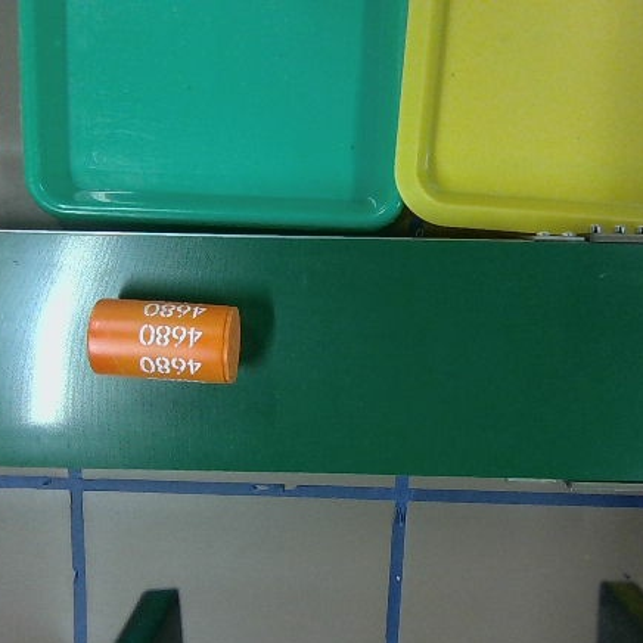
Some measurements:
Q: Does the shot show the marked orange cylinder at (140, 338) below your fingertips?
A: no
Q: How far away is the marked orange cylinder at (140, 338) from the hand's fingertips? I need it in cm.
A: 27.2 cm
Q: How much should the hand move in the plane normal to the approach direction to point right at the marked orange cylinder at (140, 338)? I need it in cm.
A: left 12.4 cm, up 4.0 cm
